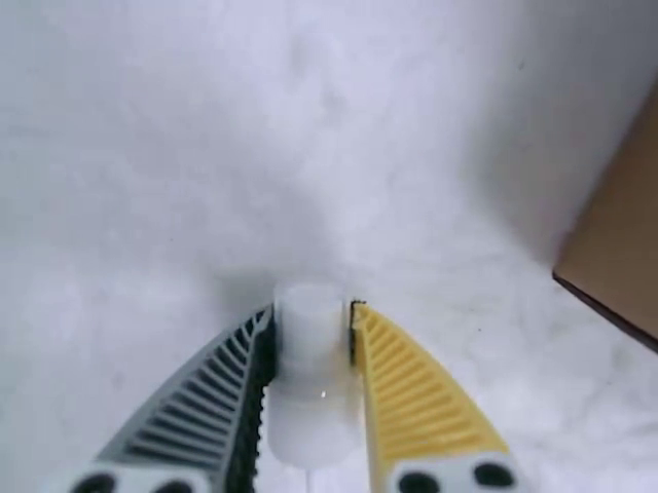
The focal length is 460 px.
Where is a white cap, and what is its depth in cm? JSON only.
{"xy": [314, 389], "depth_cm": 11.6}
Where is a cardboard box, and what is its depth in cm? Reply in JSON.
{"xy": [607, 266], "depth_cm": 11.5}
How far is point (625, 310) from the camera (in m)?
0.105
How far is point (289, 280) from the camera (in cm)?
13.7
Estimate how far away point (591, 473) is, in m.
0.149
